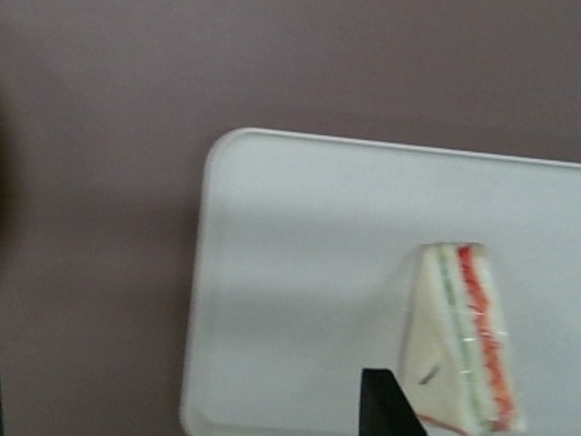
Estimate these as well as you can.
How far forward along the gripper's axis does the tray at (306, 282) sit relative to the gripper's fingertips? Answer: Around 31.4 centimetres forward.
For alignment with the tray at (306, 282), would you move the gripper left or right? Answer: That's right.
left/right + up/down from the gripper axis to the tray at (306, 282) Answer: Move the gripper 7.4 centimetres right and 8.3 centimetres down.
